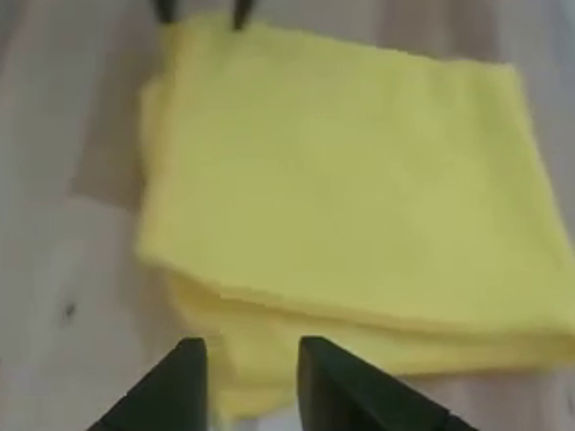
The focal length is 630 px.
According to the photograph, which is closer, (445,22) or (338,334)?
(338,334)

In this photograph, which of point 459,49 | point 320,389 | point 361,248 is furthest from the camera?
point 459,49

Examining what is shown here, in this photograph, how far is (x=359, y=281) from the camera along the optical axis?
26.1 cm

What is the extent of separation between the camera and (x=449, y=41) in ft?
1.248

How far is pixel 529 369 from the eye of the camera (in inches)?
11.38

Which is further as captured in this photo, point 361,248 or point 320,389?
point 361,248

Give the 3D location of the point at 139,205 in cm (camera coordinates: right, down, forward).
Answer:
(-6.3, -0.4, 26.2)

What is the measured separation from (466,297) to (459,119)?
95mm

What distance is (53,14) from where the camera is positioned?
29.5 centimetres

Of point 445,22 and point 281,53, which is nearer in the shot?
point 281,53

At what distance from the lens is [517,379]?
0.285 meters

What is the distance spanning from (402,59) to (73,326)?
0.691ft

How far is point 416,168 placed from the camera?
0.301 metres

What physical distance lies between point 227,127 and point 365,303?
94 mm

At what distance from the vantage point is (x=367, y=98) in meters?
0.313

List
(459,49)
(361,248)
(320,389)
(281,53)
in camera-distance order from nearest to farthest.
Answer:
1. (320,389)
2. (361,248)
3. (281,53)
4. (459,49)

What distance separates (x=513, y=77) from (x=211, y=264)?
0.648 ft

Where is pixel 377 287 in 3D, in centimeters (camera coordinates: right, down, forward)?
(3.5, 2.9, 26.3)

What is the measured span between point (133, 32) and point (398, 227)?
0.156 metres

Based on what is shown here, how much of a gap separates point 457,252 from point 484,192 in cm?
3.9

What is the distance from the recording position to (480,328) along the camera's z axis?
269mm

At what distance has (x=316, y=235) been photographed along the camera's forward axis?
265 mm

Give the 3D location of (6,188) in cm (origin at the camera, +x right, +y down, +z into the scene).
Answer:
(-11.4, -1.1, 24.4)
